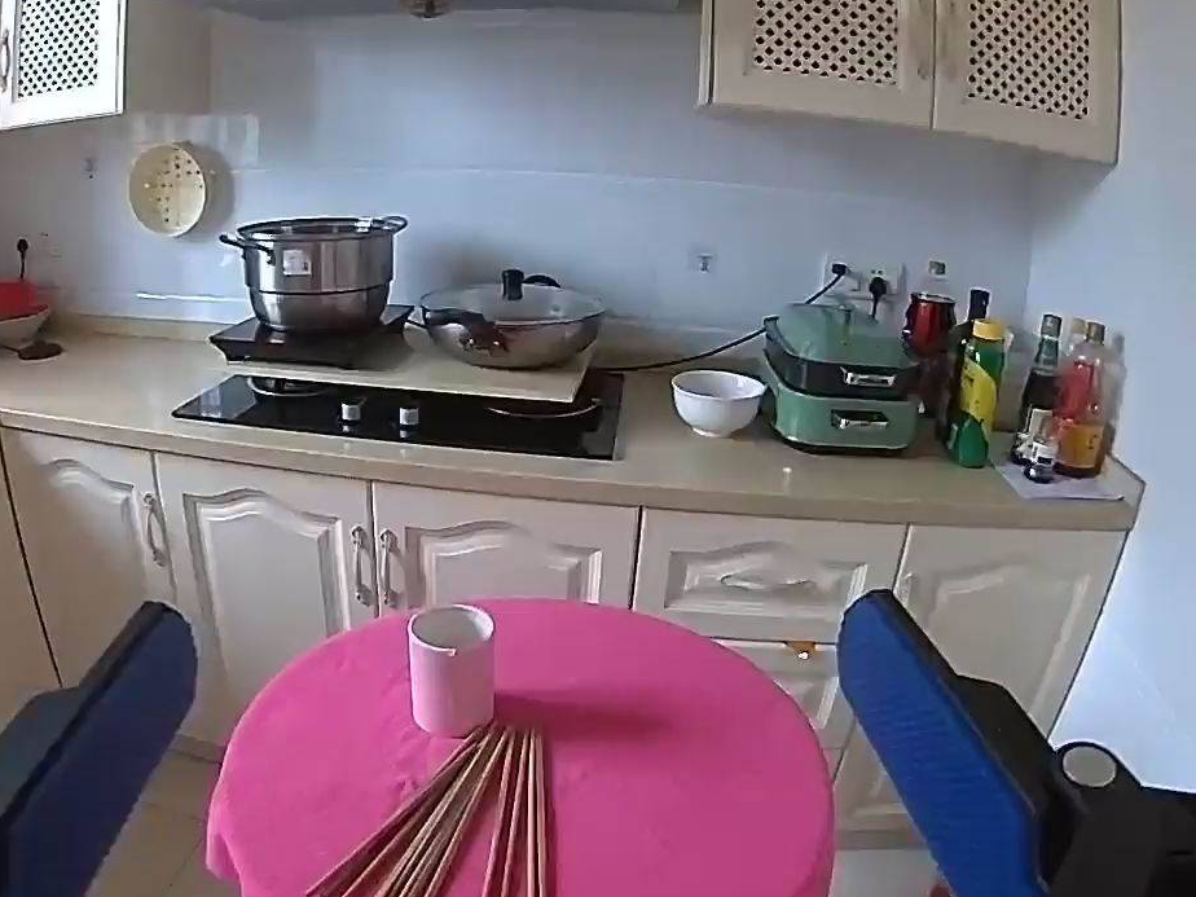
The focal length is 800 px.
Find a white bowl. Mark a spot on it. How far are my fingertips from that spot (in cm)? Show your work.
Where the fingertips would meet: at (526, 597), depth: about 12.9 cm
White bowl: at (719, 400), depth: about 123.6 cm
Ahead = object depth - fingertip depth = 123.6 - 12.9 = 110.7 cm
Right of the fingertips: about 31.3 cm
Down from the fingertips: about -0.1 cm
Total distance = sqrt(ahead^2 + right^2 + down^2) = sqrt(110.7^2 + 31.3^2 + (-0.1)^2) = 115.0 cm
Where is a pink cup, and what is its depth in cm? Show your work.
Position in the image: (445, 640)
Edges: (409, 671), (492, 671)
Apparent size = 492 - 409 = 83 px
Real size: about 7.7 cm
Depth = focal length * real size / apparent size = 800 * 7.7 / 83 = 74.2 cm
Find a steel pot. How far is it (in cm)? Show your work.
Position in the image: (316, 271)
Edges: (244, 276), (392, 274)
Apparent size = sqrt((392 - 244)^2 + (276 - 274)^2) = 148 px
Real size: about 26.4 cm
Depth = focal length * real size / apparent size = 800 * 26.4 / 148 = 142.7 cm
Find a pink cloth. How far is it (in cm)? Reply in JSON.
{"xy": [690, 786], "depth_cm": 64.0}
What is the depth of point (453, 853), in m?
0.558
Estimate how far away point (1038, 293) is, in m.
1.390
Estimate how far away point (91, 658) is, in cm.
143.9
